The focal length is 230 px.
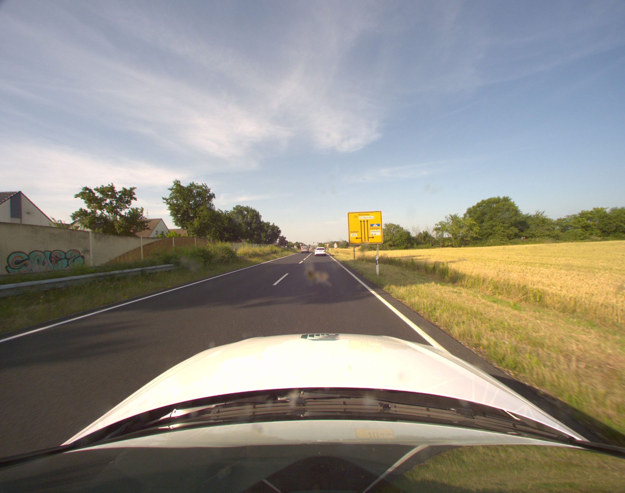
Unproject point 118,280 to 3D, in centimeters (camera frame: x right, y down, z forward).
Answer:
(-765, 134, 904)

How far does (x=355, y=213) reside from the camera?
78.3 ft

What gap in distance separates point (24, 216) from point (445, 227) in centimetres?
8449

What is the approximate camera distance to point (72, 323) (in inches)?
195

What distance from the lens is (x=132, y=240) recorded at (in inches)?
1014

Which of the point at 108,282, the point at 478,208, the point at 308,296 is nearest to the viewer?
the point at 308,296

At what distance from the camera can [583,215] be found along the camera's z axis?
7606cm

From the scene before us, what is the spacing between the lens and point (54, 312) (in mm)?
5805

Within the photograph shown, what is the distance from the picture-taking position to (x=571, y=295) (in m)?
6.68

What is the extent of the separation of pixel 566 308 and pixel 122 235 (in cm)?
3789

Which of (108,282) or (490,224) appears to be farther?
(490,224)

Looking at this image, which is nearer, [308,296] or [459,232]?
[308,296]

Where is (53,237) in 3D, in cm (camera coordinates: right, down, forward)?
(-2029, -54, 1802)

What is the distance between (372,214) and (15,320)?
2289cm

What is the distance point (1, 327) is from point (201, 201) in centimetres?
4945

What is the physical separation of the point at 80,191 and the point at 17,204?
16530mm

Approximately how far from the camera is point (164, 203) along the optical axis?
4732cm

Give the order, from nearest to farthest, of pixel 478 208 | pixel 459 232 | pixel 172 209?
1. pixel 172 209
2. pixel 459 232
3. pixel 478 208

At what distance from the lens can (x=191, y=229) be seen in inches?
1852

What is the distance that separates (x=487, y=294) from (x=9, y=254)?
27.3 meters

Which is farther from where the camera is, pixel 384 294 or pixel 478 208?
pixel 478 208

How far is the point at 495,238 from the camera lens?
6686 cm

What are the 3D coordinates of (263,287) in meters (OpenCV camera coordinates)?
(-2.01, 1.57, 8.81)
